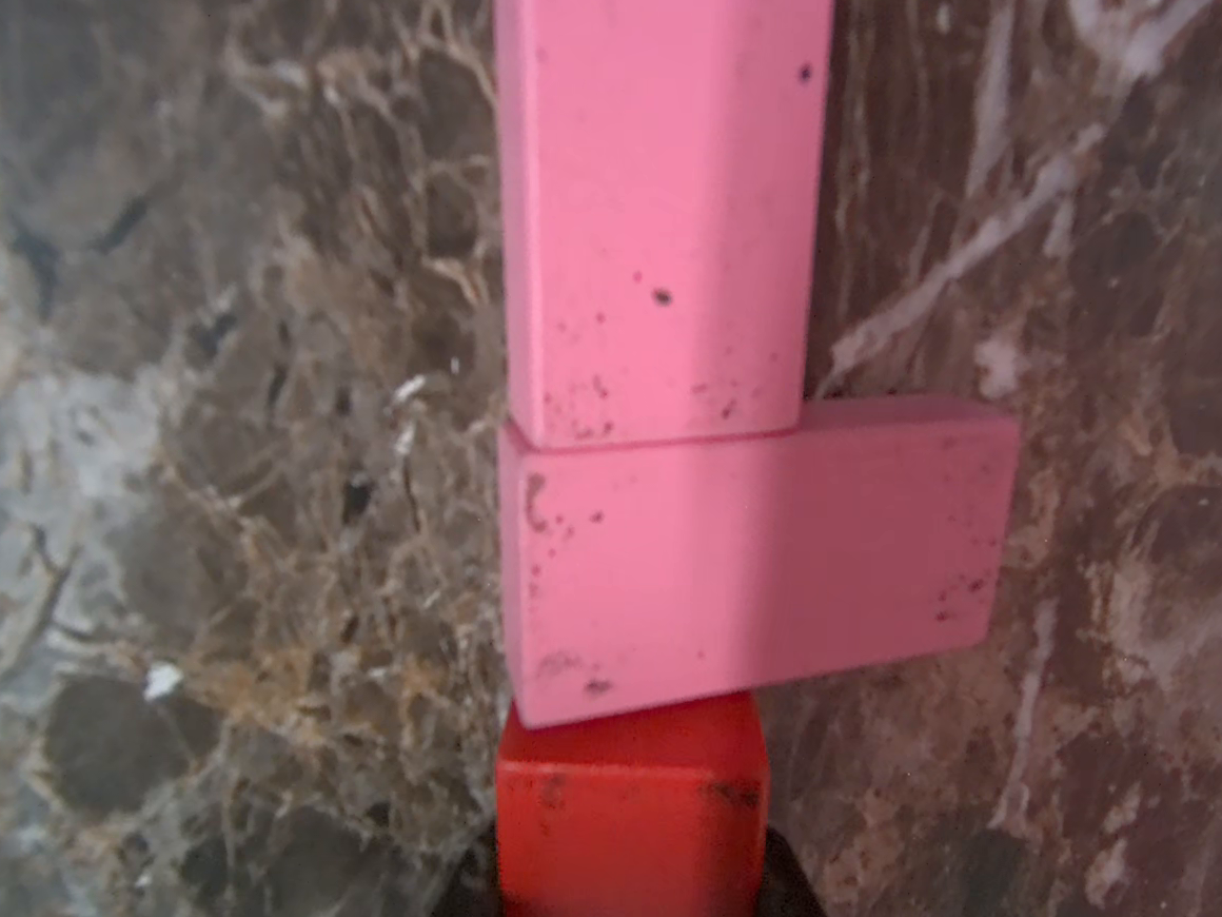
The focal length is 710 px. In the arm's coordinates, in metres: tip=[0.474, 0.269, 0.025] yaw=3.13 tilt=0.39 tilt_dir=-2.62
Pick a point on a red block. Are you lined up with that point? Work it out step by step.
Red block: at (632, 793)
Where the gripper would land: (620, 864)
Error right in the picture ≈ -0.004 m
Error up in the picture ≈ 0.022 m
Picture right, in the arm's axes = (cos(yaw), sin(yaw)) = (cos(3.13), sin(3.13)) = (-1.000, 0.012)
Picture up, in the arm's axes = (-sin(yaw), cos(yaw)) = (-0.012, -1.000)
Move = error right × picture right + error up × picture up = -0.004 × (-1.000, 0.012) + 0.022 × (-0.012, -1.000) = (0.004, -0.022) m
New position = tip + move = (0.474, 0.269) + (0.004, -0.022) = (0.478, 0.247) m
Length of the move = √(0.004² + (-0.022)²) = 0.022 m
Lined up (within 0.02 m)? 0.022 ≥ 0.02, so no
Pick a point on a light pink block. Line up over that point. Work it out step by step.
Light pink block: at (752, 551)
Where the gripper would land: (620, 864)
Error right in the picture ≈ 0.012 m
Error up in the picture ≈ 0.043 m
Picture right, in the arm's axes = (cos(yaw), sin(yaw)) = (cos(3.13), sin(3.13)) = (-1.000, 0.012)
Picture up, in the arm's axes = (-sin(yaw), cos(yaw)) = (-0.012, -1.000)
Move = error right × picture right + error up × picture up = 0.012 × (-1.000, 0.012) + 0.043 × (-0.012, -1.000) = (-0.013, -0.043) m
New position = tip + move = (0.474, 0.269) + (-0.013, -0.043) = (0.461, 0.226) m
Length of the move = √((-0.013)² + (-0.043)²) = 0.045 m
Lined up before the move (within 0.02 m)? 0.045 ≥ 0.02, so no
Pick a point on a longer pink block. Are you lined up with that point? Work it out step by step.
Longer pink block: at (664, 127)
Where the gripper would land: (620, 864)
Error right in the picture ≈ 0.000 m
Error up in the picture ≈ 0.083 m
Picture right, in the arm's axes = (cos(yaw), sin(yaw)) = (cos(3.13), sin(3.13)) = (-1.000, 0.012)
Picture up, in the arm's axes = (-sin(yaw), cos(yaw)) = (-0.012, -1.000)
Move = error right × picture right + error up × picture up = 0.000 × (-1.000, 0.012) + 0.083 × (-0.012, -1.000) = (-0.001, -0.083) m
New position = tip + move = (0.474, 0.269) + (-0.001, -0.083) = (0.473, 0.186) m
Length of the move = √((-0.001)² + (-0.083)²) = 0.083 m
Lined up (within 0.02 m)? 0.083 ≥ 0.02, so no
